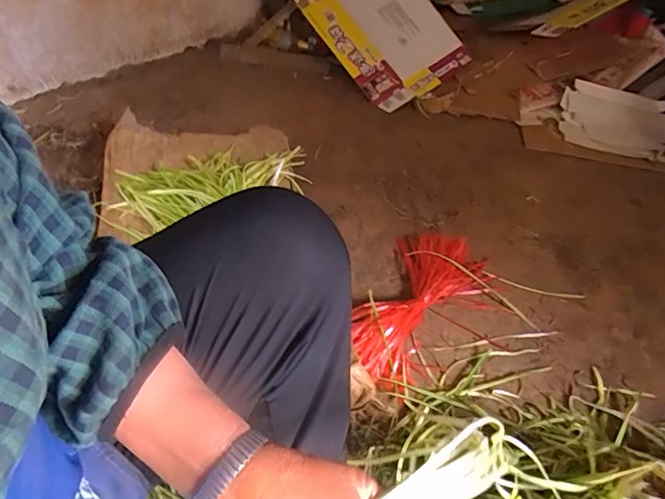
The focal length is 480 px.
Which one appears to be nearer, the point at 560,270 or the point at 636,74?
the point at 560,270

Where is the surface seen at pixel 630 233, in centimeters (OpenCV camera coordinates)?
(74.9, -4.1, 120.0)

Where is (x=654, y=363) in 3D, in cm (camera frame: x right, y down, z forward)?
(58.8, 20.9, 87.1)

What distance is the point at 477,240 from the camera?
1116 mm

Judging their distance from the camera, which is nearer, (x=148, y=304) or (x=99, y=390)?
(x=99, y=390)

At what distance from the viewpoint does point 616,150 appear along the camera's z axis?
150.4 cm

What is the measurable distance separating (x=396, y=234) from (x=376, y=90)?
0.642m

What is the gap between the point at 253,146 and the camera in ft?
3.408

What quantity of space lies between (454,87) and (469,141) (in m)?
0.198

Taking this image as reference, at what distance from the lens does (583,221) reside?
1.226 metres

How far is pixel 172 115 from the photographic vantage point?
137.3cm

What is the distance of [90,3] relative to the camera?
4.509 ft

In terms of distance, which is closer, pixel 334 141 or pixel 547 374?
pixel 547 374

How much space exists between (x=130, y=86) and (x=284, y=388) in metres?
1.370

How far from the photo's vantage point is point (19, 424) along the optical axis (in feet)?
0.616

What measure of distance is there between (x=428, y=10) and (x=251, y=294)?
158.5cm

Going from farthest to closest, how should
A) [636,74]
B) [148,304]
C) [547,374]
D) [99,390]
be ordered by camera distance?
[636,74]
[547,374]
[148,304]
[99,390]

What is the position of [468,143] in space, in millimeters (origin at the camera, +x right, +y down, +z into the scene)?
(422, -328, 1477)

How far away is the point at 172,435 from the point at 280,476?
72 mm

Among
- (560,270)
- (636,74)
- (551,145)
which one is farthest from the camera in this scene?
(636,74)

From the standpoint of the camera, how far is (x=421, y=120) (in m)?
1.542

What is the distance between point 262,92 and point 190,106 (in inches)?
9.70

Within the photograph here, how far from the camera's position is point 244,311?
1.089 feet
